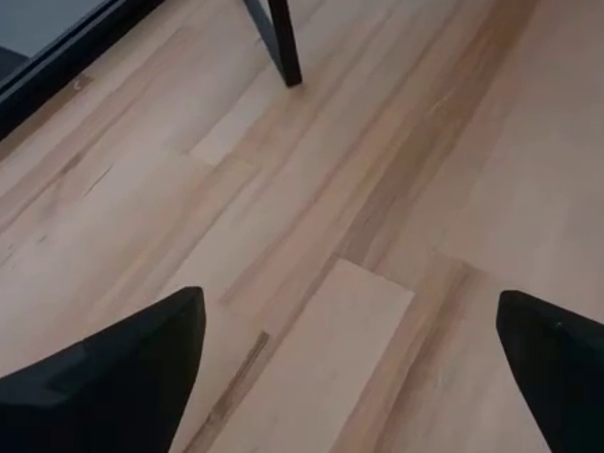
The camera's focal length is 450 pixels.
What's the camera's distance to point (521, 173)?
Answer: 237mm
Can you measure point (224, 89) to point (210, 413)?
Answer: 209mm
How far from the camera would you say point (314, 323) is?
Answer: 210mm
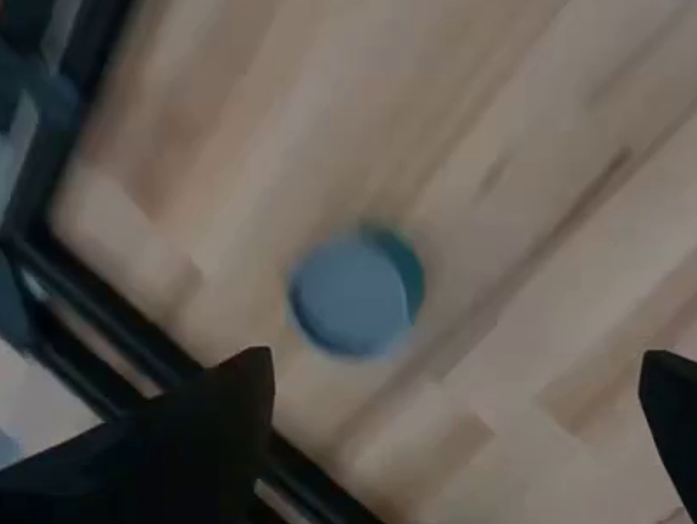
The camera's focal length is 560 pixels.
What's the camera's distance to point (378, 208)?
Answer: 291mm
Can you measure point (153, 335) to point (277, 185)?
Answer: 134mm
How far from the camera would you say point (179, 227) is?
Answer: 345mm
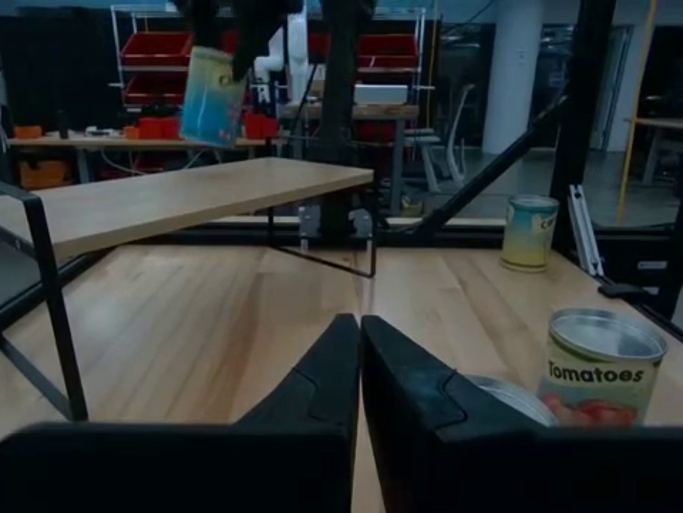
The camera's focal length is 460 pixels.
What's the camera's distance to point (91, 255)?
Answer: 671mm
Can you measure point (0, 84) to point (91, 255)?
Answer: 3680mm
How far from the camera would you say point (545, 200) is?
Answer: 673mm
